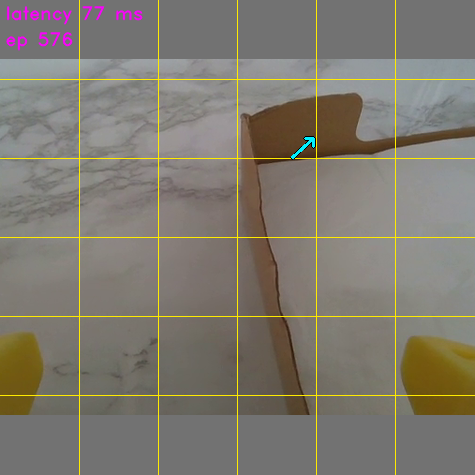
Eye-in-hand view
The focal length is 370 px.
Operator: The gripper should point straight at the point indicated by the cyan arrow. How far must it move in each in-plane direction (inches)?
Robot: 1.8 inches right; 1.1 inches up.
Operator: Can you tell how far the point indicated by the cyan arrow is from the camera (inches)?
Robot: 7.4 inches.
